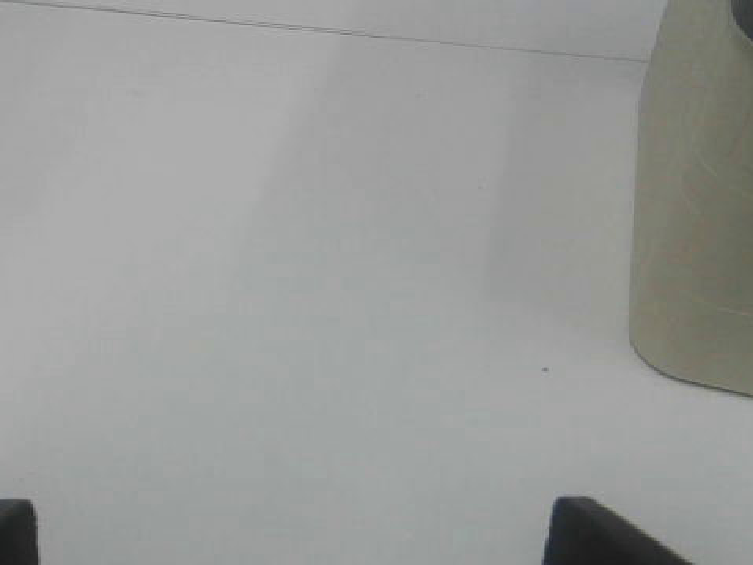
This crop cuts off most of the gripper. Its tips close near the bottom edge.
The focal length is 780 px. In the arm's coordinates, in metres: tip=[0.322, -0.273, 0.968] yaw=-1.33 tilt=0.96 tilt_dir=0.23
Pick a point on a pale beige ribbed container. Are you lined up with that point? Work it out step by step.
Pale beige ribbed container: pixel (723, 205)
Where the gripper would land if lowered straight down: below the image
Error right in the image ~ 0.205 m
Error up in the image ~ 0.212 m
Image right, in the arm's axes = (cos(yaw), sin(yaw)) = (cos(-1.33), sin(-1.33)) = (0.238, -0.971)
Image up, in the arm's axes = (-sin(yaw), cos(yaw)) = (0.971, 0.238)
Move = error right * image right + error up * image up = 0.205 * (0.238, -0.971) + 0.212 * (0.971, 0.238) = (0.255, -0.149) m
New position = tip + move = (0.322, -0.273) + (0.255, -0.149) = (0.577, -0.422) m
Length of the move = sqrt(0.255**2 + (-0.149)**2) = 0.295 m
Lined up (within 0.02 m)? 0.295 >= 0.02, so no
